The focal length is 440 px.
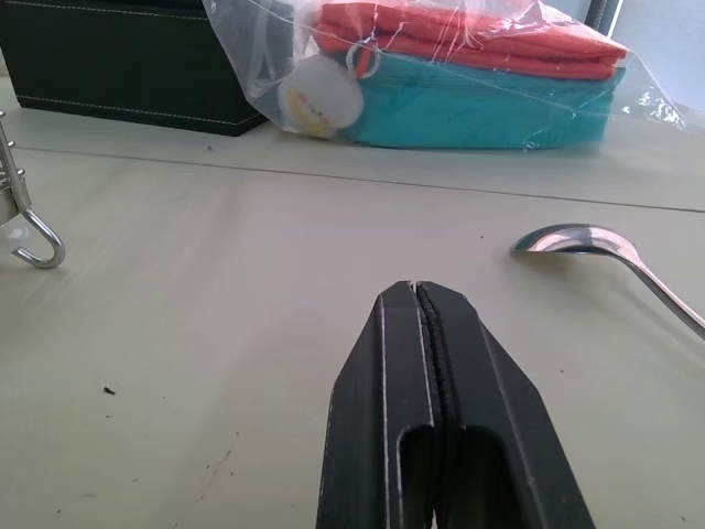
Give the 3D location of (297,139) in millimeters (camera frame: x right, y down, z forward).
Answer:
(-37, -94, 328)

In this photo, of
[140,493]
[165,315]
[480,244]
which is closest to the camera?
[140,493]

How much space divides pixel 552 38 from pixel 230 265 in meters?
0.283

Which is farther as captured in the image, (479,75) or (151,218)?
(479,75)

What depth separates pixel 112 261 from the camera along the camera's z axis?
0.169 m

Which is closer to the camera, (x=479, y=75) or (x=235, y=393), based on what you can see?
(x=235, y=393)

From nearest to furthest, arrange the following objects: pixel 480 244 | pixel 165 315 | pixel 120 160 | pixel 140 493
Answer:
pixel 140 493, pixel 165 315, pixel 480 244, pixel 120 160

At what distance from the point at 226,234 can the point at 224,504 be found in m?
0.124

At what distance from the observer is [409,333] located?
0.232 ft

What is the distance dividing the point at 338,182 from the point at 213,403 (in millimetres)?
172

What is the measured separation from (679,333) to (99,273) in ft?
0.686

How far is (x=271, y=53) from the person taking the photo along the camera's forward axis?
29.0 centimetres

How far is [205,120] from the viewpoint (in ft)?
1.063

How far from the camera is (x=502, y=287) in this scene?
166 mm

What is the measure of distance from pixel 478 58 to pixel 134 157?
237mm

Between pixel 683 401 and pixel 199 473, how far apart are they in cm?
13.4

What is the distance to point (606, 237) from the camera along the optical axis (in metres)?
0.183

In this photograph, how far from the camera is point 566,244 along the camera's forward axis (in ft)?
0.595

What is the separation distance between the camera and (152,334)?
0.442 ft

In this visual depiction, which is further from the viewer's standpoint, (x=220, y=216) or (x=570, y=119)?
(x=570, y=119)

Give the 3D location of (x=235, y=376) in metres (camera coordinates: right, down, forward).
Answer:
(-0.031, 0.031, 0.122)

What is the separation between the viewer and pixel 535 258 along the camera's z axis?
186mm

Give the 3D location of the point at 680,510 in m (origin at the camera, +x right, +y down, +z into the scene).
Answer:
(0.075, 0.056, 0.099)
